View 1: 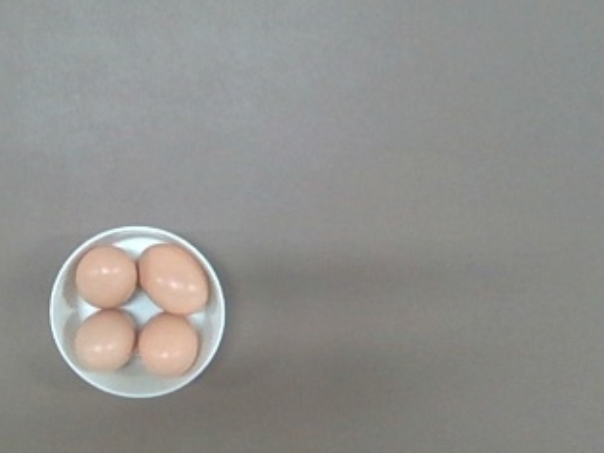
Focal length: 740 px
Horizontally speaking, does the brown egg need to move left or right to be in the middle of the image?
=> right
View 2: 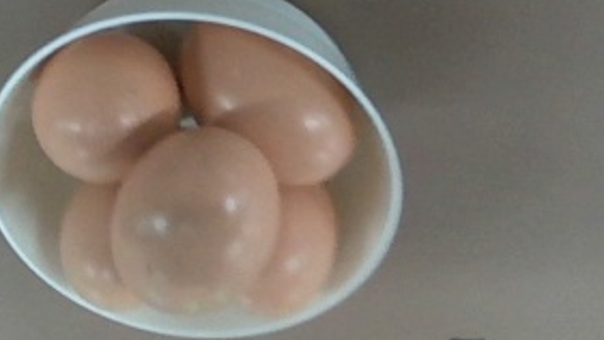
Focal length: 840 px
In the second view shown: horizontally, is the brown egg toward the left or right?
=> left
